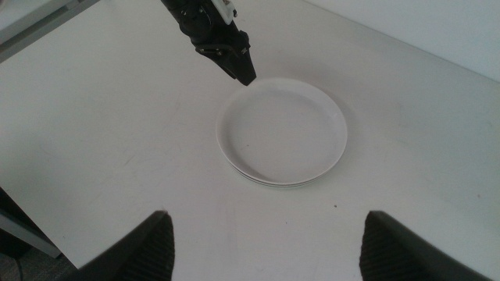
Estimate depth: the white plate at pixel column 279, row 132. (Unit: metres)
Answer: approximately 0.524 metres
